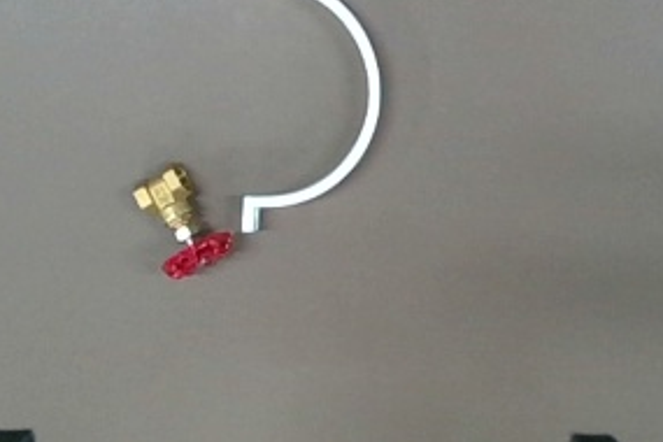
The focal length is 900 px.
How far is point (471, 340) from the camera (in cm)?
65.6
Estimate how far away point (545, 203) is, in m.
0.640
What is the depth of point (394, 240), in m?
0.647
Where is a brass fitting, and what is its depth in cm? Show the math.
Location: (168, 191)
Edges: (155, 176), (191, 236)
Span in the image = √((191 − 155)² + (236 − 176)²) = 70 px
Actual span ≈ 4.8 cm
Depth = focal length × actual span ÷ span in the image = 900 × 4.8 ÷ 70 = 61.7 cm
